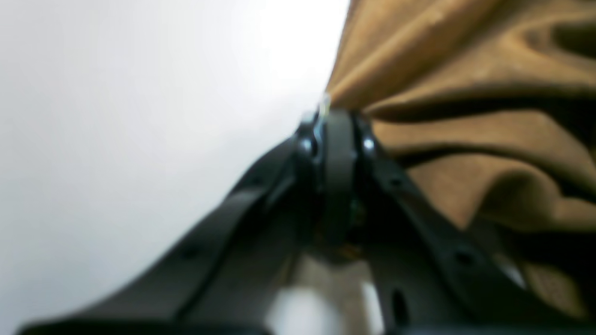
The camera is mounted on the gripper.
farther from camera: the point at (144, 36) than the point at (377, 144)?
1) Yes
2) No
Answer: 1
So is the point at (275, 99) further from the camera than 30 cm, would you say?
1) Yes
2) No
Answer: 2
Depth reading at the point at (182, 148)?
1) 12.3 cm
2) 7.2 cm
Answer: 1
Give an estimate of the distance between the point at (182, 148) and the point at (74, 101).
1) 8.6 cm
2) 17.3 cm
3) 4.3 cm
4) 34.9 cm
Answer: 3
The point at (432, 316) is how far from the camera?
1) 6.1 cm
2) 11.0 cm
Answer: 1
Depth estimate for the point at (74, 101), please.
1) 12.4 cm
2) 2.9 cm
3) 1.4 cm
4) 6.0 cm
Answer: 1
